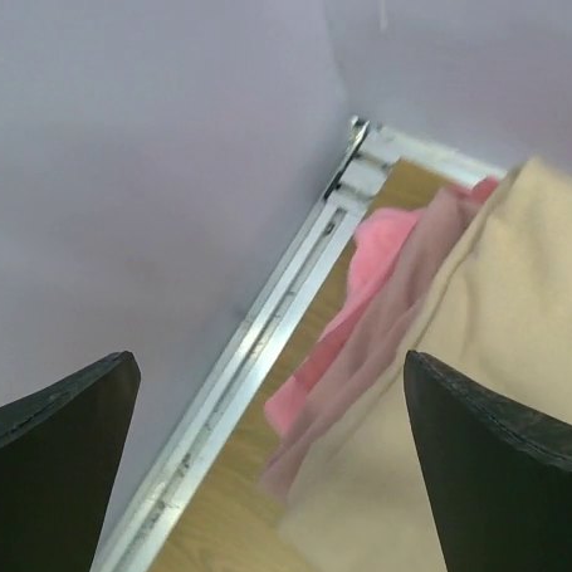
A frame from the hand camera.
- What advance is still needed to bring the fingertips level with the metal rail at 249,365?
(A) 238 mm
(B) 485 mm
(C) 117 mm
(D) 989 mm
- C
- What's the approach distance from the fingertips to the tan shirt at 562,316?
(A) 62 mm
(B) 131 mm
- A
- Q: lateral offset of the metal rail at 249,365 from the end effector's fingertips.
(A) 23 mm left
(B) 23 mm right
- A
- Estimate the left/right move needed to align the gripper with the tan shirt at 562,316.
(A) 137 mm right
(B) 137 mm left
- A
